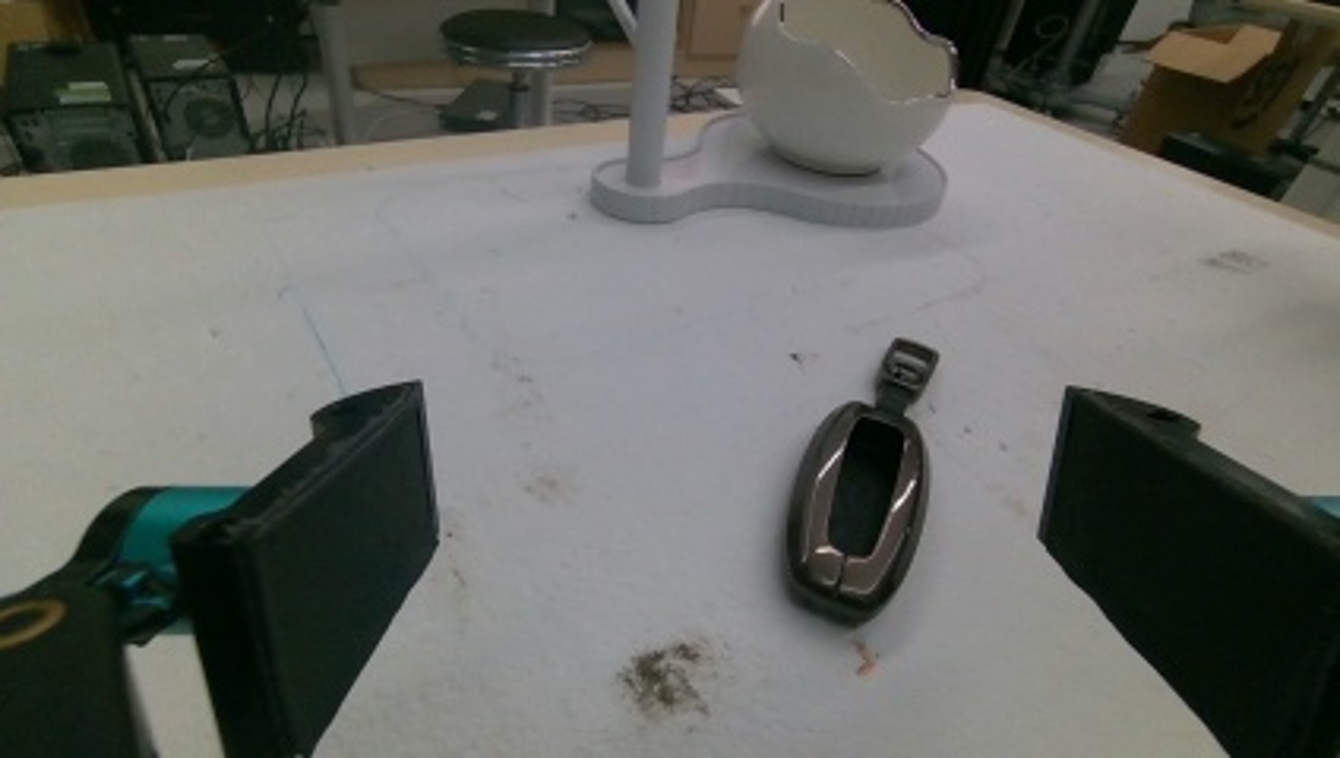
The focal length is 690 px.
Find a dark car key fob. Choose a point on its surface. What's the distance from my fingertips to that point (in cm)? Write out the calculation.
Where the fingertips would meet: at (728, 424), depth ≈ 11.4 cm
Dark car key fob: at (864, 481), depth ≈ 22.1 cm
Ahead = object depth − fingertip depth = 22.1 − 11.4 = 10.7 cm
Right of the fingertips ≈ 5.3 cm
Down from the fingertips ≈ 2.6 cm
Straight-line distance = √(ahead² + right² + down²) = √(10.7² + 5.3² + 2.6²) = 12.2 cm
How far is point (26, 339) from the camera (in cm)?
24.7
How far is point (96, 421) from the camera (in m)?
0.221
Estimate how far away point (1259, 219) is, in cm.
51.8
